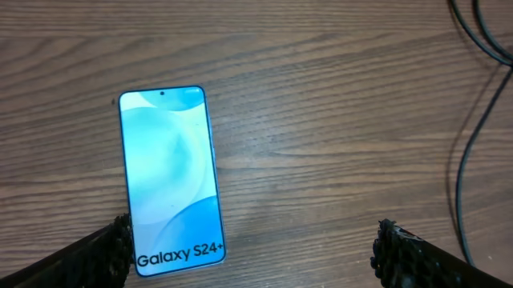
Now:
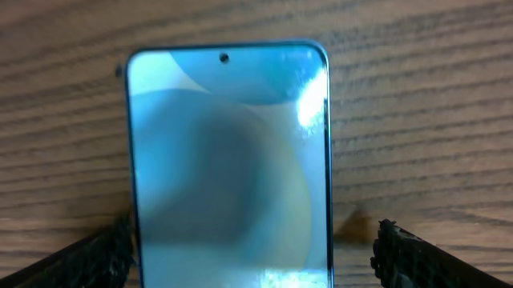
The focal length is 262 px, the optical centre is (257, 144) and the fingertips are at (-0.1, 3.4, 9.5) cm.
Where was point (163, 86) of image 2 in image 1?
[136, 106]
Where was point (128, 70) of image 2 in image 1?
[120, 100]
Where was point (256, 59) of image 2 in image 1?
[175, 93]
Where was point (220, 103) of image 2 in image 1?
[161, 112]
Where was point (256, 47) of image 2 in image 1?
[175, 88]
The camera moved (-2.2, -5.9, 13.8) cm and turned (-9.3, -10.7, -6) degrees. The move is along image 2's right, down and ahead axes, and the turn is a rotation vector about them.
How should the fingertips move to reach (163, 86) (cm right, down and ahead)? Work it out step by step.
In image 1: (136, 106)
Lens distortion: small
Corrected for the turn = (136, 106) rotated by (9.3, 10.7, 6) degrees = (194, 55)
Shift in x = 194 - 163 = 31 px
Pixels from centre = 194 - 257 = -63 px
Depth = (focal length * move right - pixels from centre * move ahead) / shift = (262 * (-2.2) - (-63) * 13.8) / 31 = (-576.4 - (-869.4)) / 31 = 293 / 31 = 9.5 cm
Right of the camera = (x - centre x) * depth / focal length = (163 - 257) * 9.5 / 262 = -3.4 cm
Down from the camera = (y - centre y) * depth / focal length = (86 - 144) * 9.5 / 262 = -2.1 cm
Offset = (right, down, depth) - fingertips = (-3.4, -2.1, 9.5) - (-0.1, 3.4, 9.5) = (-3.3, -5.5, 0.0) cm
Would the fingertips close on that exact spot? no
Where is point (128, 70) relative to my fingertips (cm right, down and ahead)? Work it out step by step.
In image 1: (120, 100)
Lens distortion: small
Corrected for the turn = (120, 100) rotated by (9.3, 10.7, 6) degrees = (180, 48)
Shift in x = 180 - 128 = 52 px
Pixels from centre = 180 - 257 = -77 px
Depth = (focal length * move right - pixels from centre * move ahead) / shift = (262 * (-2.2) - (-77) * 13.8) / 52 = (-576.4 - (-1062.6)) / 52 = 486.2 / 52 = 9.3 cm
Right of the camera = (x - centre x) * depth / focal length = (128 - 257) * 9.3 / 262 = -4.6 cm
Down from the camera = (y - centre y) * depth / focal length = (70 - 144) * 9.3 / 262 = -2.6 cm
Offset = (right, down, depth) - fingertips = (-4.6, -2.6, 9.3) - (-0.1, 3.4, 9.5) = (-4.5, -6.0, -0.2) cm
Would the fingertips close on that exact spot? no
